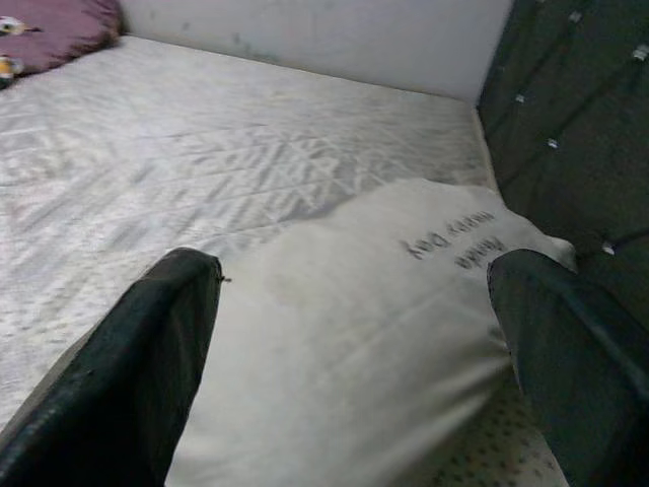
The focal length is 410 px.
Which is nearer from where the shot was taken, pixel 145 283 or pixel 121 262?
pixel 145 283

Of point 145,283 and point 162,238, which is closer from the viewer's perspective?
point 145,283

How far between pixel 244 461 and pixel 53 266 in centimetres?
45.2

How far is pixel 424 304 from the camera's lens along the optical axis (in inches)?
15.33

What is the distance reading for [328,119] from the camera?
107.0 centimetres

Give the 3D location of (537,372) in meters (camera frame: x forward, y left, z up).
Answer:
(0.084, -0.043, -0.027)

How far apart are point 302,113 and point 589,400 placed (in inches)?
42.38

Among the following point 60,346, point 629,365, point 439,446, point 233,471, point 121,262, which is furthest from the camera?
point 121,262

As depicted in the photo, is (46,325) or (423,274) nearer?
(423,274)

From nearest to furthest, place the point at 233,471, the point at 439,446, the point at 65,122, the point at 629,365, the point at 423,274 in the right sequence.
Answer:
the point at 629,365
the point at 233,471
the point at 439,446
the point at 423,274
the point at 65,122

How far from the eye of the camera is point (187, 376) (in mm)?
80

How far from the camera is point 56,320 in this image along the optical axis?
51.0cm

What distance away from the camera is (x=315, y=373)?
324 mm

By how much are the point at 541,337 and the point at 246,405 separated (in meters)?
0.268

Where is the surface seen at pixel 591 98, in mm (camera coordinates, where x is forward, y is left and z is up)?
(581, -372, 195)

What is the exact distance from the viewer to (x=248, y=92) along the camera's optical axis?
3.752 feet

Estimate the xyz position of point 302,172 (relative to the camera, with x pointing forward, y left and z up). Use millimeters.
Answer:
(854, 48, 134)

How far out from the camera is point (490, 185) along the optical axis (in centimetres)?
90.2

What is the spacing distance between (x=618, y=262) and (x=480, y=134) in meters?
0.726

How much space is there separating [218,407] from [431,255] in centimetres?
25.4

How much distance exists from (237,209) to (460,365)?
0.484m

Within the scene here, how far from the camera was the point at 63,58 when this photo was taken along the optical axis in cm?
114.5

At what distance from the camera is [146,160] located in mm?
816
